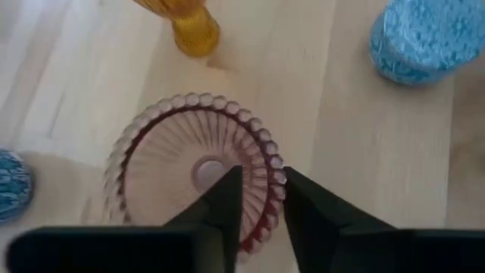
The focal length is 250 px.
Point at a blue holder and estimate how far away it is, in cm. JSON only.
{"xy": [16, 174], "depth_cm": 16.6}
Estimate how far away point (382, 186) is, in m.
0.172
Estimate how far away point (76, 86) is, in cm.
20.5
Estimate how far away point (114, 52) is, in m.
0.209
